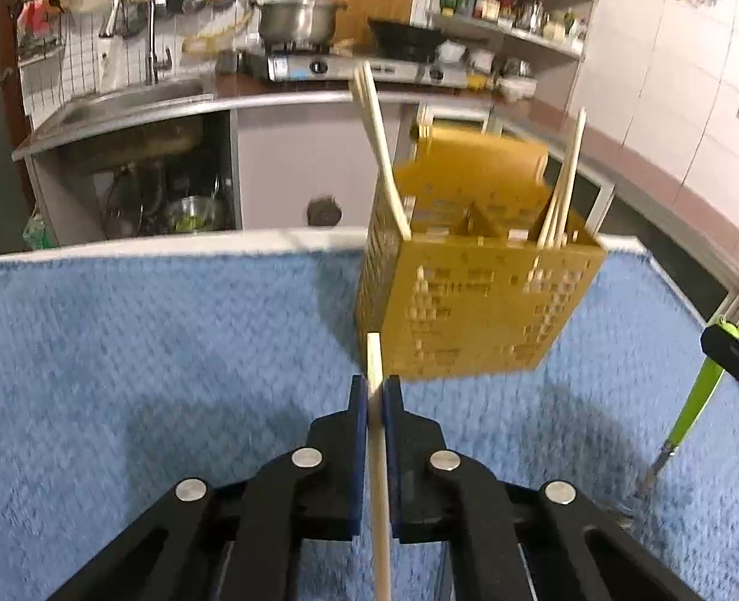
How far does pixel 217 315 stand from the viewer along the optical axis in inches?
11.48

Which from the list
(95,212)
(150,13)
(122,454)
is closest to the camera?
(122,454)

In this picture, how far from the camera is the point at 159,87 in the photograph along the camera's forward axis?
90.8 cm

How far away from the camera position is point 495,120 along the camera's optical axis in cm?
117.1

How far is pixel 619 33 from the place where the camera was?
1007 mm

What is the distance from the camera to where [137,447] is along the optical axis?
198 millimetres

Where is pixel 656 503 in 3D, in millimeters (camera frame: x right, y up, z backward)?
(238, -170, -203)

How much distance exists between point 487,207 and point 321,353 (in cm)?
16.8

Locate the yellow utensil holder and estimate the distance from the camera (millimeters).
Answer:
(471,310), 229 millimeters

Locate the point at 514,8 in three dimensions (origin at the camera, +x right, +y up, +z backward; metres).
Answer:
(0.661, 1.339, -1.212)

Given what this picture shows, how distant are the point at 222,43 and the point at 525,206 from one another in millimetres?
1350

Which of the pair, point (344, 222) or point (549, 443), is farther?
point (344, 222)

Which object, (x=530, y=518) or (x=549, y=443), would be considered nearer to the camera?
(x=530, y=518)

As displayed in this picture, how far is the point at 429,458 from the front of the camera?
76 mm

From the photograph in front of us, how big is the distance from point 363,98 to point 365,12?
1.456 m

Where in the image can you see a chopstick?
[382,515]

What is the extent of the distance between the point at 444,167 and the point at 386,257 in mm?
80

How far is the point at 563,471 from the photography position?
0.749ft

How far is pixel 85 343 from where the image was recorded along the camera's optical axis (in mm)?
244
